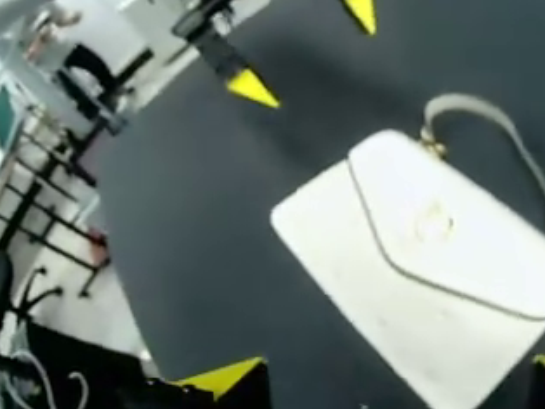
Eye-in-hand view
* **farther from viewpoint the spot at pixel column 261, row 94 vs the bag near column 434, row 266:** The spot at pixel column 261, row 94.
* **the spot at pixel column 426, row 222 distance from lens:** 225mm.
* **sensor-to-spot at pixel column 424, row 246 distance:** 217mm.
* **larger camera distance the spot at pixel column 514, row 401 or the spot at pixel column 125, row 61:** The spot at pixel column 125, row 61.
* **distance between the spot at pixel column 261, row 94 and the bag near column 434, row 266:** 170mm.
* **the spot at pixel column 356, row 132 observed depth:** 367mm.
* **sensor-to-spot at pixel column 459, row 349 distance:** 177mm.
